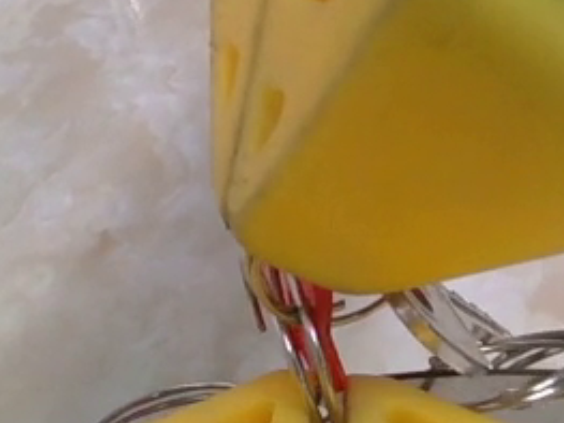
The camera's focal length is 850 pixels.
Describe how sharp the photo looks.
The photo is somewhat soft and blurry, with little fine detail.
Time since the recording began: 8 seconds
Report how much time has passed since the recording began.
8 seconds have passed since the recording began.
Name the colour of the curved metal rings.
Silver
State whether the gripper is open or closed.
Mostly closed
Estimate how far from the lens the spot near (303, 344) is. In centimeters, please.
about 9.3 centimetres
